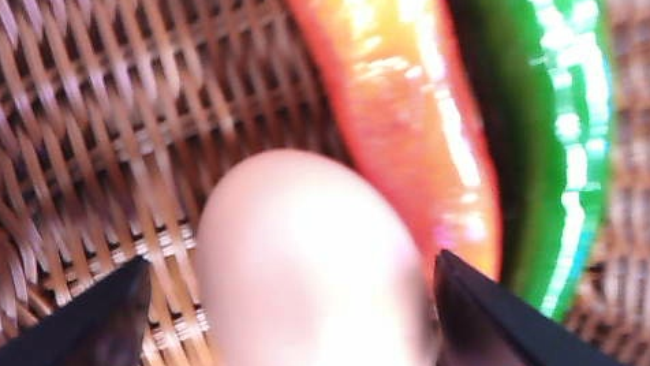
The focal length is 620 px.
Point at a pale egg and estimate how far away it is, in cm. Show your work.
Position in the image: (310, 299)
Edge pixels: (209, 322), (421, 274)
Apparent span = √((421 - 209)² + (322 - 274)²) = 217 px
True span ≈ 4.2 cm
Distance = focal length · true span / apparent span = 620 · 4.2 / 217 = 12.0 cm
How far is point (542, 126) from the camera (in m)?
0.133
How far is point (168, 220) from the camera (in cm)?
14.3
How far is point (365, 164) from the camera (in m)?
0.130
